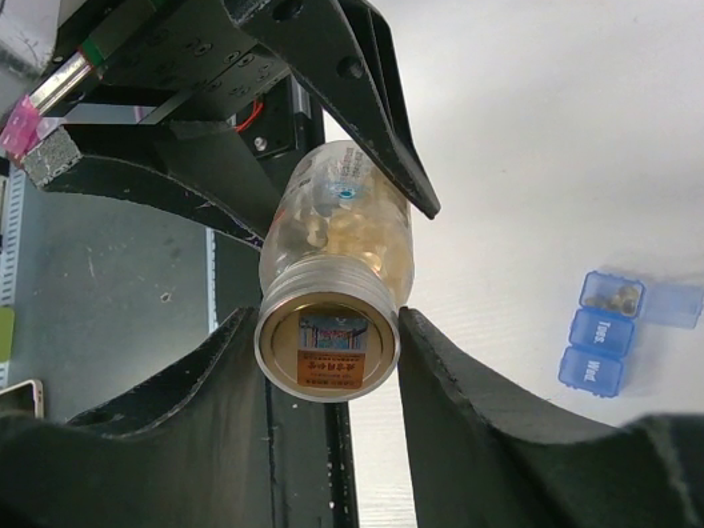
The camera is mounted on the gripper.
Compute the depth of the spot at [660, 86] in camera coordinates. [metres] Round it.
0.41m.
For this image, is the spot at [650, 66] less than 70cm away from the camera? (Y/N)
Y.
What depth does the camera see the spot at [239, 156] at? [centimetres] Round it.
21cm.
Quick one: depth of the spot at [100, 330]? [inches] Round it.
24in.
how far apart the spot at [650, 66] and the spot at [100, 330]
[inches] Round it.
24in.
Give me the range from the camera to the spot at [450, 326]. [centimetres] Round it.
44cm.
